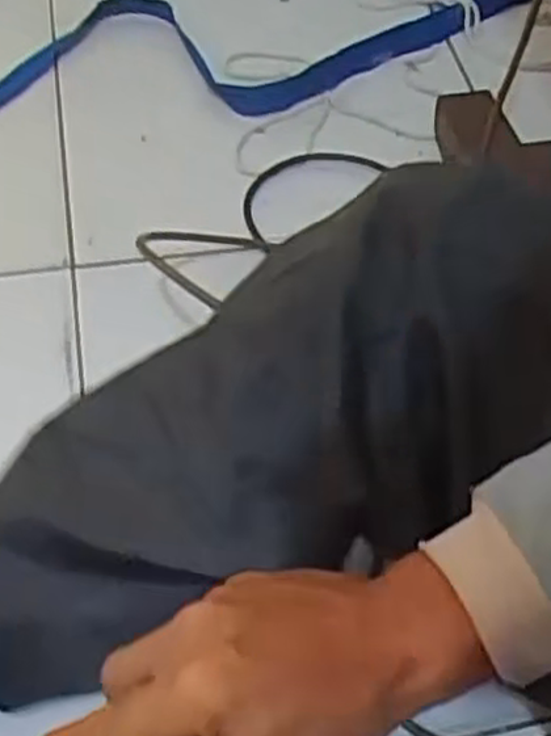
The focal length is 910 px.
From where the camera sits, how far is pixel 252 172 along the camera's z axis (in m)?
0.782

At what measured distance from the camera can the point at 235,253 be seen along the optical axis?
0.720 m

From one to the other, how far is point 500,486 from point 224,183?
0.462 meters

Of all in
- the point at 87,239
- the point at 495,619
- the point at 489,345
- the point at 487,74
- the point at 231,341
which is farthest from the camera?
the point at 487,74

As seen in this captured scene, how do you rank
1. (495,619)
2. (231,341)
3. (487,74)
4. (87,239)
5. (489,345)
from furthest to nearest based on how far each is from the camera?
(487,74) > (87,239) > (231,341) > (489,345) > (495,619)

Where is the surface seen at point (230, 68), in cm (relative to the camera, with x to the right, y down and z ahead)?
(-4.2, -28.1, 85.3)

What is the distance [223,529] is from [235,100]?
48.7 cm

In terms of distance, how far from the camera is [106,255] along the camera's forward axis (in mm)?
725

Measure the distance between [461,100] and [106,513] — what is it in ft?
1.664

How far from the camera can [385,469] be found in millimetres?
431

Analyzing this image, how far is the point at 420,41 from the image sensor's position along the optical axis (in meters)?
0.886

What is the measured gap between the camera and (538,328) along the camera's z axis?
410 mm

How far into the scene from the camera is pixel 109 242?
0.728 metres

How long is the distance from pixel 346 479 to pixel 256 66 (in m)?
0.550

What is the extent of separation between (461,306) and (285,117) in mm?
453

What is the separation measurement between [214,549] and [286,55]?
1.939ft

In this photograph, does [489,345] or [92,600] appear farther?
[92,600]

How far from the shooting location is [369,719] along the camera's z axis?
35.9 cm

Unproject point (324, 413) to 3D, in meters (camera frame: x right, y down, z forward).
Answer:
(0.023, 0.022, 0.433)

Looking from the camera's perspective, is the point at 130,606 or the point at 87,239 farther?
the point at 87,239

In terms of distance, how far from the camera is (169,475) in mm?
460

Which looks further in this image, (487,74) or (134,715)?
(487,74)

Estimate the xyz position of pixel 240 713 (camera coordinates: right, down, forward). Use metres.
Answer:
(-0.013, 0.130, 0.353)
